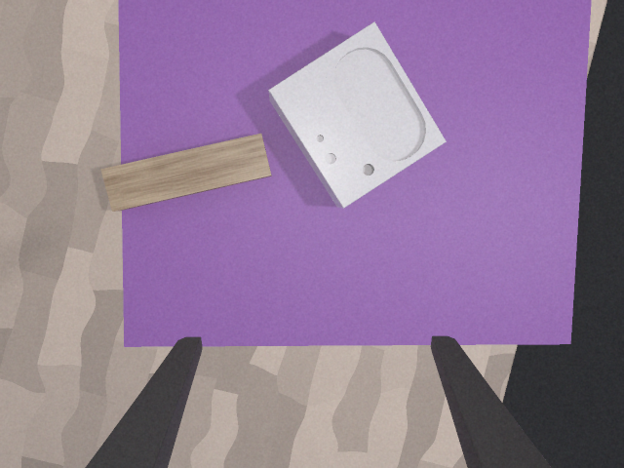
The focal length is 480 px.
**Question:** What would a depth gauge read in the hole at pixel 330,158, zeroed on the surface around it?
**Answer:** ~0.4 centimeters

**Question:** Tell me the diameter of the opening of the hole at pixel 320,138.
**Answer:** ~0.6 centimeters

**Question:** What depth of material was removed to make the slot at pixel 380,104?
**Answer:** ~0.5 centimeters

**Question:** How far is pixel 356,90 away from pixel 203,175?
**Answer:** ~13.9 centimeters

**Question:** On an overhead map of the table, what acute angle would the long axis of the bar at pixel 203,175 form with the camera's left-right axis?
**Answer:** ~13 deg

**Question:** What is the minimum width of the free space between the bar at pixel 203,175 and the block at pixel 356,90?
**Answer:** ~2.1 centimeters

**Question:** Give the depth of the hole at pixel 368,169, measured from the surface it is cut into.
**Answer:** ~0.9 centimeters

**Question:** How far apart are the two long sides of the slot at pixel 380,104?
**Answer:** ~4.8 centimeters

